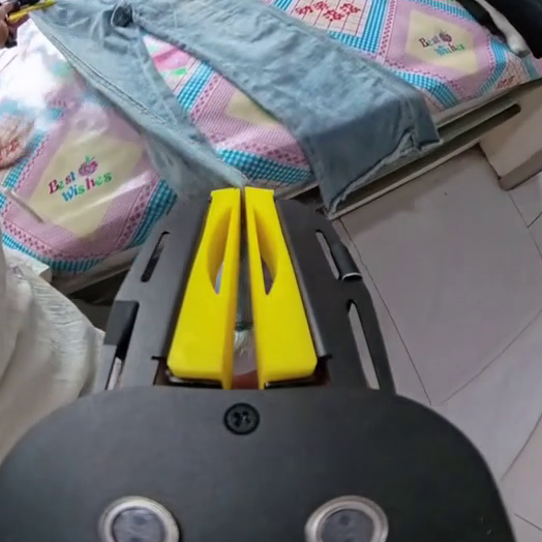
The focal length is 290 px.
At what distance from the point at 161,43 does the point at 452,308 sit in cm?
139.8

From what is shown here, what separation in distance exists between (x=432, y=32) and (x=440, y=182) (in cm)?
88.9

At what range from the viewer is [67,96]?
42.5cm

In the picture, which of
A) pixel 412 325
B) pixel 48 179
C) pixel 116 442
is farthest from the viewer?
pixel 412 325

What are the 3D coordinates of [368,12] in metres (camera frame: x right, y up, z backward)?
(0.236, 0.550, -0.448)

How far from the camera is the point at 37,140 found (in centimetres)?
41.3

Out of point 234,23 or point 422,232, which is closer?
point 234,23

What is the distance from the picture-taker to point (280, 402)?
56 mm

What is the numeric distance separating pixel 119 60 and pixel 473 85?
0.769 m

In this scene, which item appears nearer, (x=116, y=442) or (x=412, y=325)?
(x=116, y=442)

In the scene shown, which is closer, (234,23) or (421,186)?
(234,23)

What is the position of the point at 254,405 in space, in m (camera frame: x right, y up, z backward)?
(-0.003, -0.027, -0.055)

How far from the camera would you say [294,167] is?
44.3cm

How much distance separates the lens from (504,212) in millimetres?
1183

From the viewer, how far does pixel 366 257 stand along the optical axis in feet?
3.873

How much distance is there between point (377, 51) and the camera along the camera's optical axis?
43.5cm

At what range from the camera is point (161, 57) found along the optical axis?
0.432 meters

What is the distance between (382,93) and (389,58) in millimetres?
114

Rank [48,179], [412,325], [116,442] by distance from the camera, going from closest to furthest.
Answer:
1. [116,442]
2. [48,179]
3. [412,325]

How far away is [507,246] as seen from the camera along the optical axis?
1.164 meters

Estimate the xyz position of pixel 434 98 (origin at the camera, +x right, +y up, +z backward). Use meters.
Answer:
(0.330, 0.312, -0.444)

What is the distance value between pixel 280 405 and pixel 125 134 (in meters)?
0.503

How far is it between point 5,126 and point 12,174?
0.157 metres
